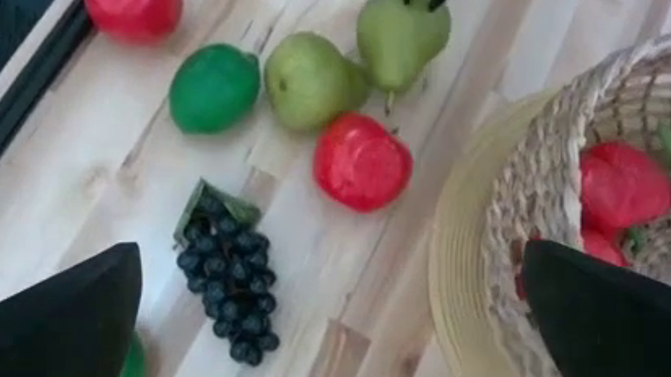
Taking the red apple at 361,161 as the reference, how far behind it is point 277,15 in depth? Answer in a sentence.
The offset in depth of point 277,15 relative to the red apple at 361,161 is 9.1 cm.
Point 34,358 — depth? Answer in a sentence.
In this image, the depth of point 34,358 is roughly 6.7 cm.
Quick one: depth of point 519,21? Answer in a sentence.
Relative to the camera, point 519,21 sits at a depth of 54.2 cm.
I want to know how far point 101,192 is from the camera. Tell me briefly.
Point 101,192 lies at roughly 43.9 cm from the camera.
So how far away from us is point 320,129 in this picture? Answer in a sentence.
In this image, the depth of point 320,129 is roughly 47.6 cm.
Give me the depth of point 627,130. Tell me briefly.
Point 627,130 sits 45.1 cm from the camera.
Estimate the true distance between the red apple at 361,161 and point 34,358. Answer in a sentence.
The straight-line distance between the red apple at 361,161 and point 34,358 is 35.1 cm.
